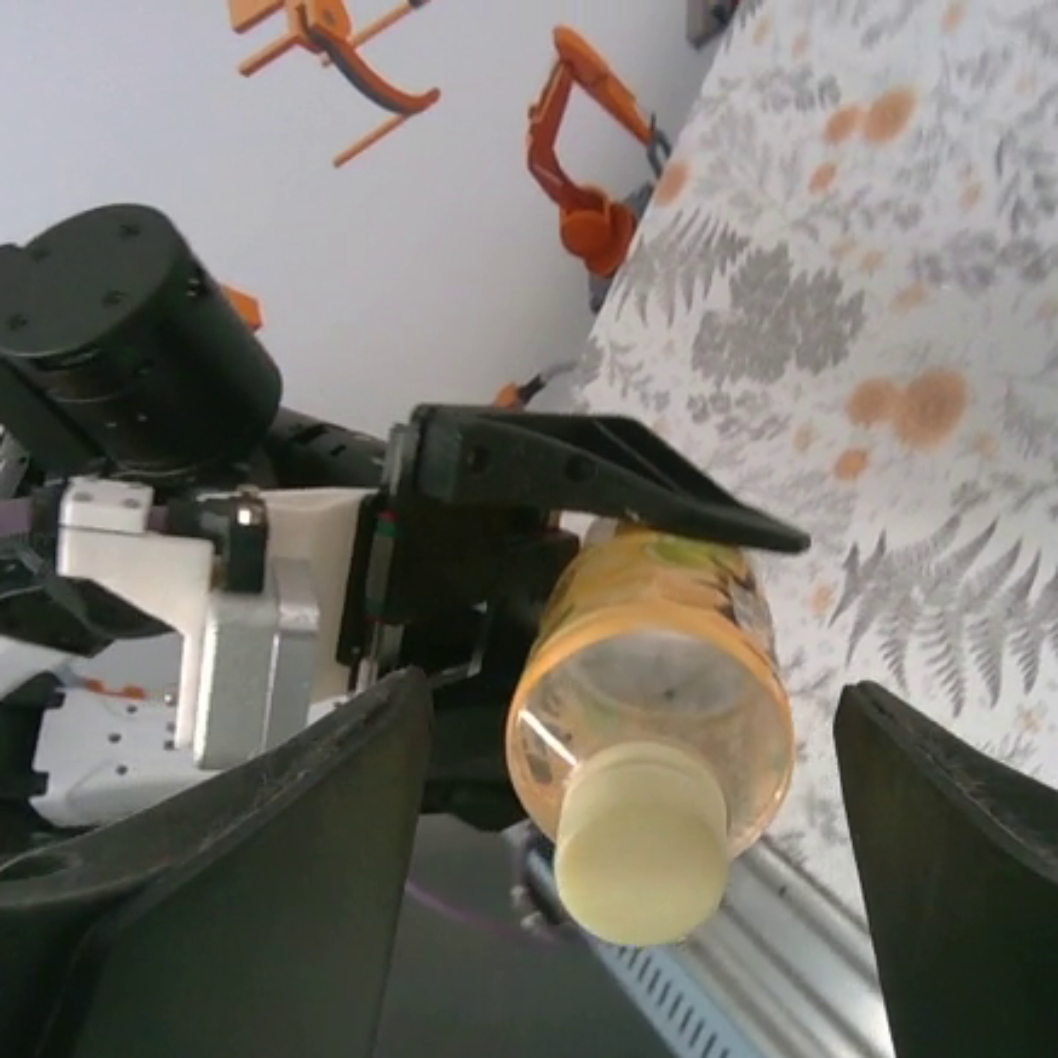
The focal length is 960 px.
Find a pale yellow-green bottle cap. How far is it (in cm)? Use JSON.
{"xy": [637, 843], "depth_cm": 15.9}
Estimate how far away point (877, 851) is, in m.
0.121
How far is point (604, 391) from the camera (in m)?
0.775
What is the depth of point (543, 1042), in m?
0.623
